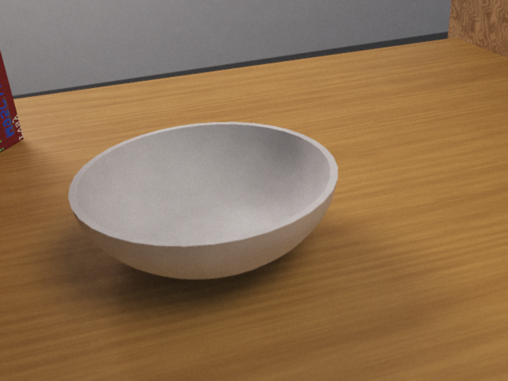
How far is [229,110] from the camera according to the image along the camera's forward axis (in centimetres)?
40.0

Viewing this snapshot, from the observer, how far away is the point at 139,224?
0.859 ft

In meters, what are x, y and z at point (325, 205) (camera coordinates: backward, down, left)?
(-0.220, 0.006, -0.027)

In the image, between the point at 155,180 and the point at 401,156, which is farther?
the point at 401,156

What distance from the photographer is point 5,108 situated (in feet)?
1.168

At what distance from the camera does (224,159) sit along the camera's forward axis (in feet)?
0.953

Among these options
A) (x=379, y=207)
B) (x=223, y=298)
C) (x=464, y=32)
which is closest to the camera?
(x=223, y=298)

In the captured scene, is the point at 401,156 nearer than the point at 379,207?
No

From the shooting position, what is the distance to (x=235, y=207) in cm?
27.4

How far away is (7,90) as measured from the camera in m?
0.356

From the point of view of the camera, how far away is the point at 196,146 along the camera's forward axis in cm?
29.1

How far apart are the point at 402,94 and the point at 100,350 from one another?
0.951 ft

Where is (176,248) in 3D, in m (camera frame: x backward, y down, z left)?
(-0.195, 0.020, 0.026)

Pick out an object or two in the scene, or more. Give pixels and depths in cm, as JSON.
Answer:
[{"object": "bowl", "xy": [205, 198], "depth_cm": 28.3}]

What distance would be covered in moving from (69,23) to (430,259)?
11.231 ft

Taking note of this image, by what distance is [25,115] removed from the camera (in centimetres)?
41.5

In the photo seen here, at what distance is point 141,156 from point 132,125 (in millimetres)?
113

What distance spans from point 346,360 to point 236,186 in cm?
11.8
